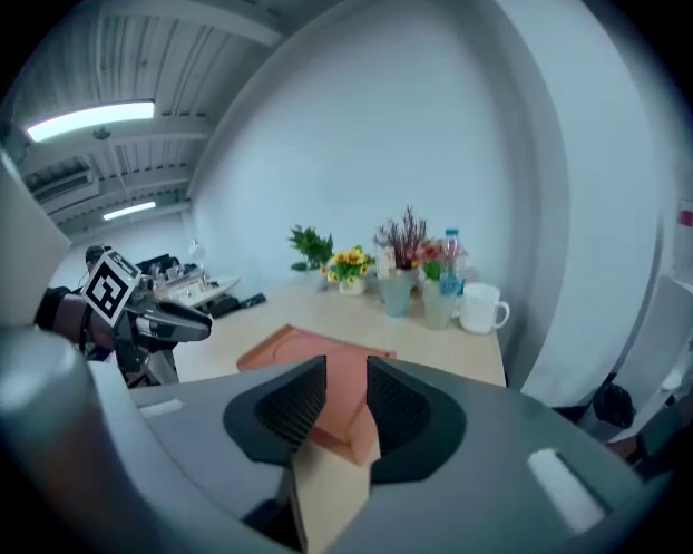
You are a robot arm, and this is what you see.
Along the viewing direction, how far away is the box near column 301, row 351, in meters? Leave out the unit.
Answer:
0.283
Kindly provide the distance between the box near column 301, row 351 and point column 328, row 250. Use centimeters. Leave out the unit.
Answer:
50.6
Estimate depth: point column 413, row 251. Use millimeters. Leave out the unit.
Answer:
478
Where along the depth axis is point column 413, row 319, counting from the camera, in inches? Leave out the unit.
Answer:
16.9
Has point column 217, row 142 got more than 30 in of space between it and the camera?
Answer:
Yep.
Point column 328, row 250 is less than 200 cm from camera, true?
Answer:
Yep.
